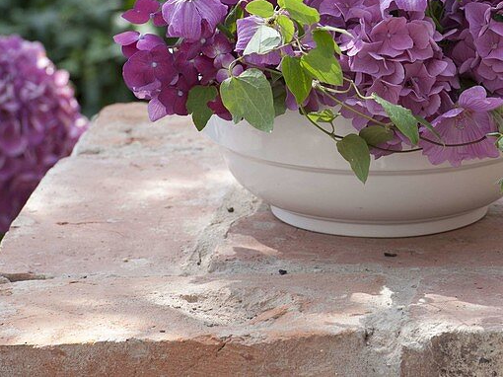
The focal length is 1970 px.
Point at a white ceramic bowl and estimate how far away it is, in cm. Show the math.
Position in the image: (347, 199)
Edge pixels: (227, 163), (497, 195)
Size in the image = sqrt((497 - 227)^2 + (195 - 163)^2) = 272 px
True size ≈ 17.7 cm
Distance = focal length * true size / size in the image = 1970 * 17.7 / 272 = 128.2 cm
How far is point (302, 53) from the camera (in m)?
1.189
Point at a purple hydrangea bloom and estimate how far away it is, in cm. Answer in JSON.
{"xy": [2, 118], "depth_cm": 176.1}
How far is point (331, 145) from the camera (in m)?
1.250
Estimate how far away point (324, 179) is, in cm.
127.4
